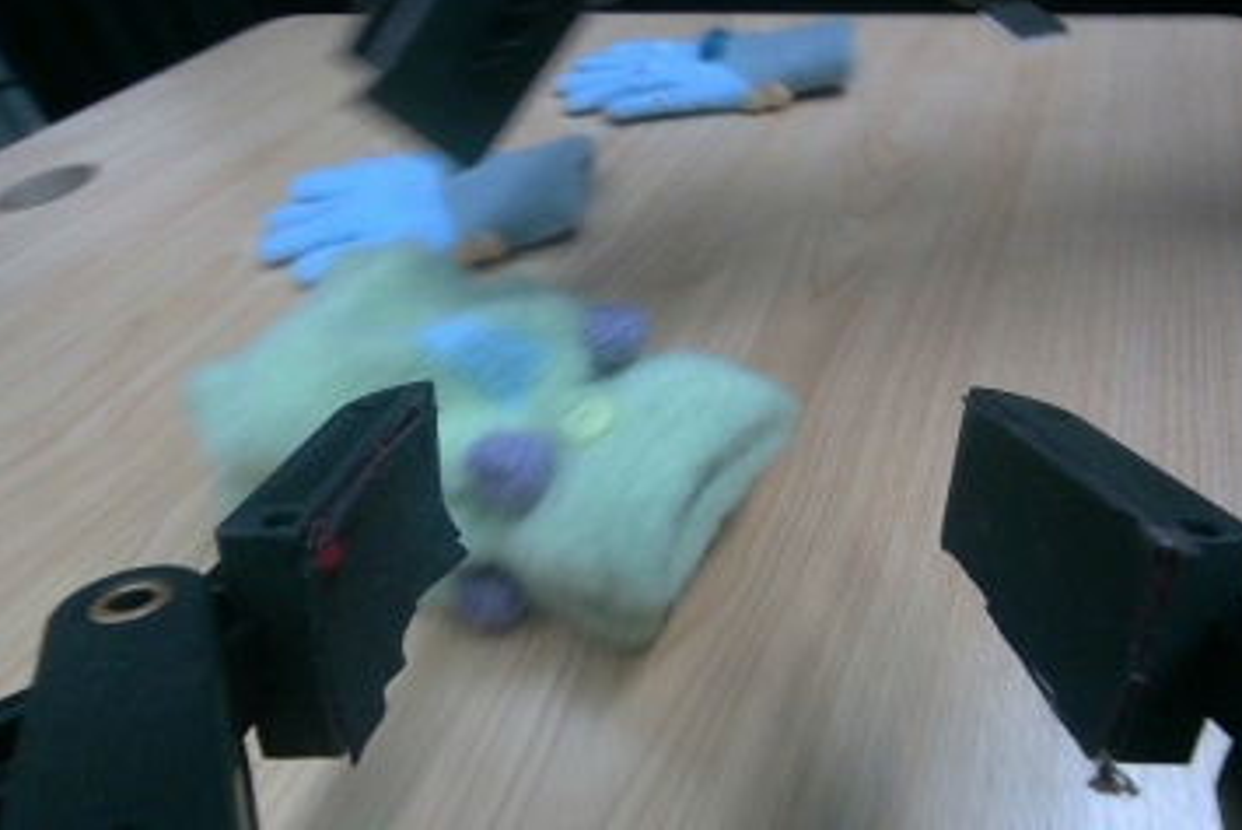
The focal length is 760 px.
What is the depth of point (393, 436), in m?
0.087
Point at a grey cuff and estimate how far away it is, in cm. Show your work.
Pixel: (799, 57)
Edge pixels: (734, 68), (851, 51)
Apparent size = √((851 − 734)² + (68 − 51)²) = 118 px
Actual size ≈ 4.9 cm
Depth = focal length × actual size ÷ apparent size = 760 × 4.9 ÷ 118 = 31.6 cm
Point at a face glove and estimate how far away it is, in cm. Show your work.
Pixel: (732, 71)
Edge pixels: (557, 86), (853, 59)
Apparent size = √((853 − 557)² + (86 − 59)²) = 297 px
Actual size ≈ 13.2 cm
Depth = focal length × actual size ÷ apparent size = 760 × 13.2 ÷ 297 = 33.8 cm
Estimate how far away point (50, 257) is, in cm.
31.2
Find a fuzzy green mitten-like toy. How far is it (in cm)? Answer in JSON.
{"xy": [607, 443], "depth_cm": 15.1}
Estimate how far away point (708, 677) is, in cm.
14.1
